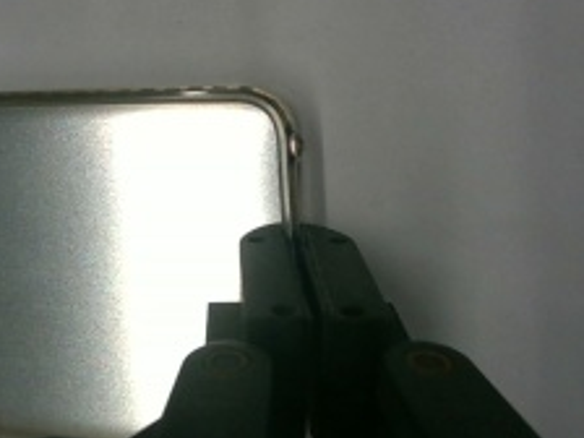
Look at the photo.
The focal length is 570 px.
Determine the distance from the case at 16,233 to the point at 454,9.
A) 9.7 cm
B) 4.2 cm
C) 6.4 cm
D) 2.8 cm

A)

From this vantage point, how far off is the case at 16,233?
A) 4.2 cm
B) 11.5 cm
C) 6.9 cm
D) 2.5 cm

B)

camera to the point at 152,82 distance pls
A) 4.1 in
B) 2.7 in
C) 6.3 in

A)

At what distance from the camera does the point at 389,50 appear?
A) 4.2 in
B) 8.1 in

A)

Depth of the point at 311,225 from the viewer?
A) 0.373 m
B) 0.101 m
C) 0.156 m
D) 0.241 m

B)

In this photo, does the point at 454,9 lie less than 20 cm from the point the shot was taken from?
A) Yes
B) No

A)

